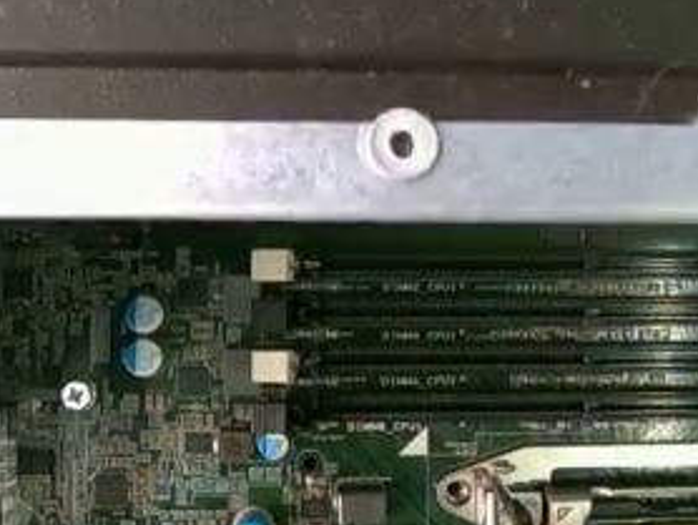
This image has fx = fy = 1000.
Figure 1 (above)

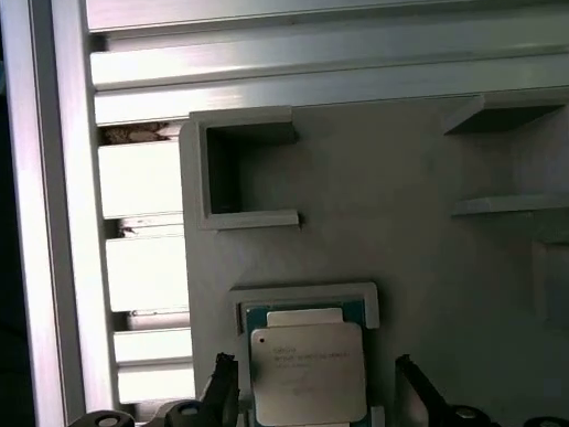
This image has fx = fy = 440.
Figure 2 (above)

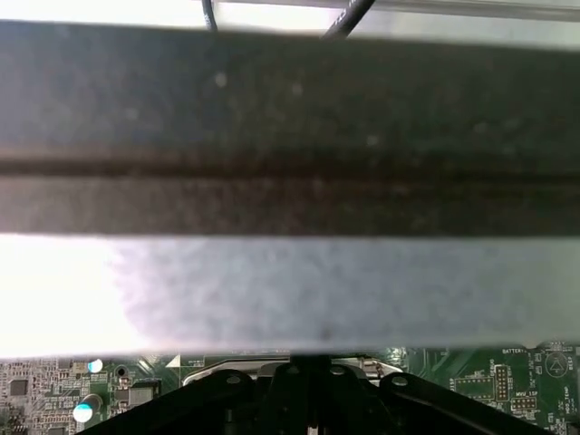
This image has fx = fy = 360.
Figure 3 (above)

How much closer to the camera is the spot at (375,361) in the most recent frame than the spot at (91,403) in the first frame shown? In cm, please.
4.1 cm

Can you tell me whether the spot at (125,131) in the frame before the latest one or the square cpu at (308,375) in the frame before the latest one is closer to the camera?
the square cpu at (308,375) in the frame before the latest one

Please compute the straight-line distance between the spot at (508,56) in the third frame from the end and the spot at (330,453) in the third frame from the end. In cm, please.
16.3 cm

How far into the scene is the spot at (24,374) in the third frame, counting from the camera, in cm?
15.8 cm

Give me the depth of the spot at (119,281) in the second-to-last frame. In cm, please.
18.7 cm

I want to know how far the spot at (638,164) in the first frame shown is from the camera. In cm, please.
7.0 cm

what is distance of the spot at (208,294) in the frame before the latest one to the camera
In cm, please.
17.9 cm

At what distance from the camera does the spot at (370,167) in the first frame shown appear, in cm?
6.8 cm

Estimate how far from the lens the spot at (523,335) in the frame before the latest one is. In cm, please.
17.3 cm

